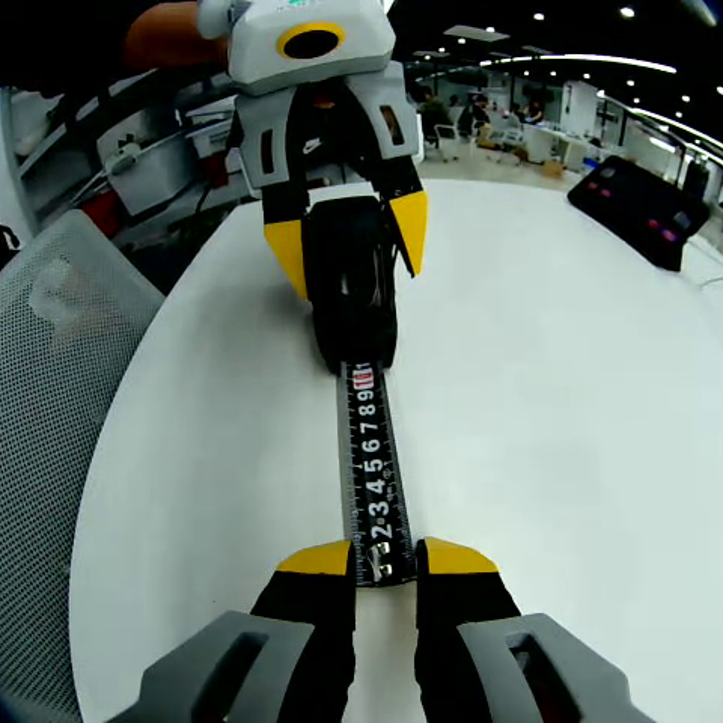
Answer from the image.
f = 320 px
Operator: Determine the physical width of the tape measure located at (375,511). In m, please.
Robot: 0.024 metres
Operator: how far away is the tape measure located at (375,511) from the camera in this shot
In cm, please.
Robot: 12.2 centimetres
